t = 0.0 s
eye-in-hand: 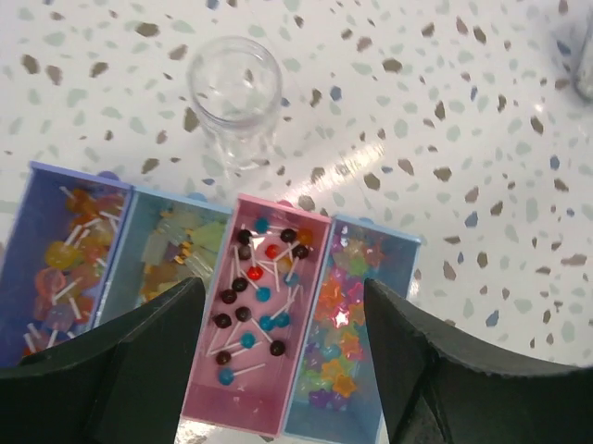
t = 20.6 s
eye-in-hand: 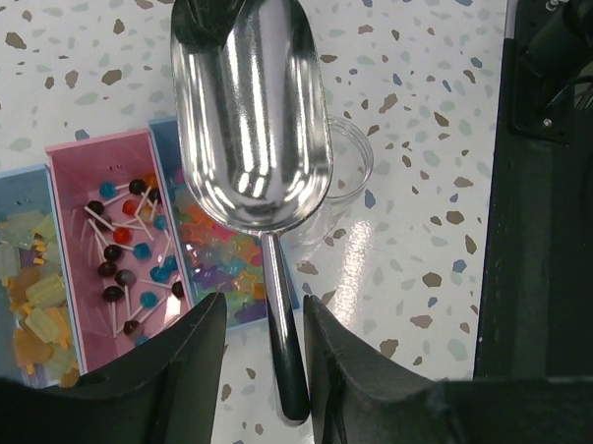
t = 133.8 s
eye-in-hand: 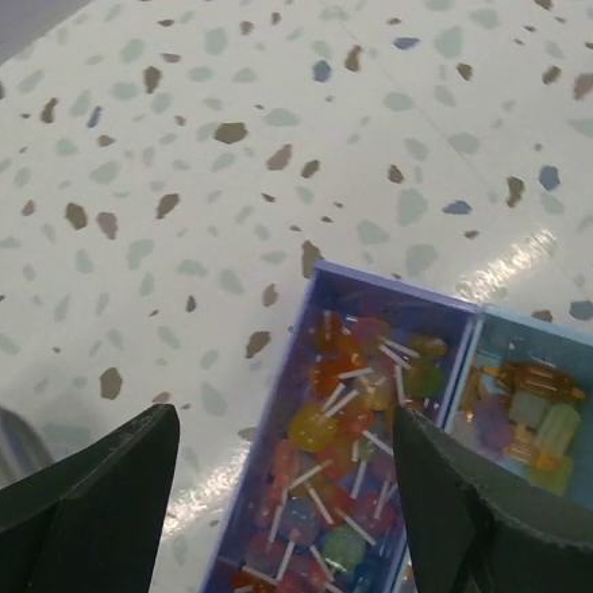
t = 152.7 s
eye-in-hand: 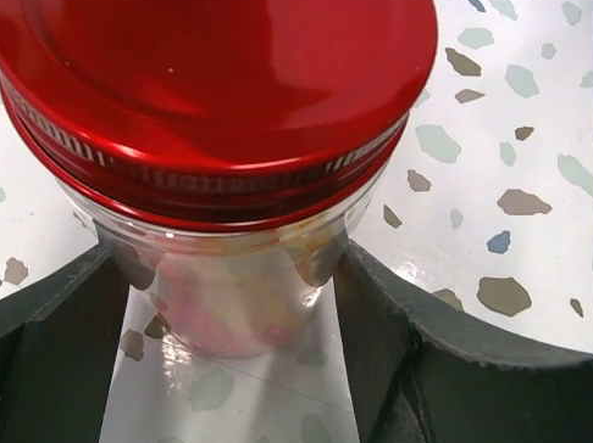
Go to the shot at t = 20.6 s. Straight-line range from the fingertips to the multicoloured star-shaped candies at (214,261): 19.2 cm.
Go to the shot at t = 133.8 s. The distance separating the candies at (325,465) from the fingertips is 13.4 cm.
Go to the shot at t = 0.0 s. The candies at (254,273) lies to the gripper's left.
